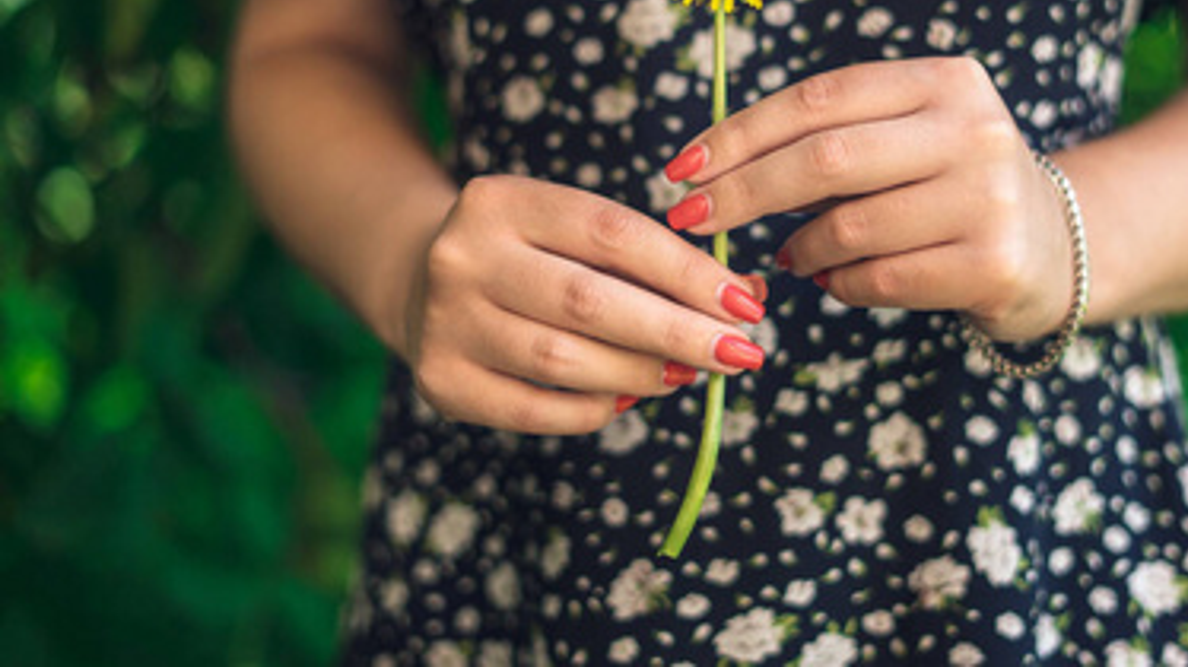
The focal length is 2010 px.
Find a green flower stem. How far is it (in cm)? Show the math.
Pixel: (713, 379)
Endpoints: (675, 557), (719, 11)
Apparent size = √((719 - 675)² + (557 - 11)²) = 548 px
Actual size ≈ 16.4 cm
Depth = focal length × actual size / apparent size = 2010 × 16.4 / 548 = 60.2 cm
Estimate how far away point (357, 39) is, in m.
0.827
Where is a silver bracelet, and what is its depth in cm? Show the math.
Pixel: (1075, 306)
Endpoints: (1018, 376), (1075, 195)
Apparent size = √((1075 - 1018)² + (376 - 195)²) = 190 px
Actual size ≈ 6.2 cm
Depth = focal length × actual size / apparent size = 2010 × 6.2 / 190 = 65.6 cm
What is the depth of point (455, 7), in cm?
74.4
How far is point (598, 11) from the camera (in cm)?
71.6
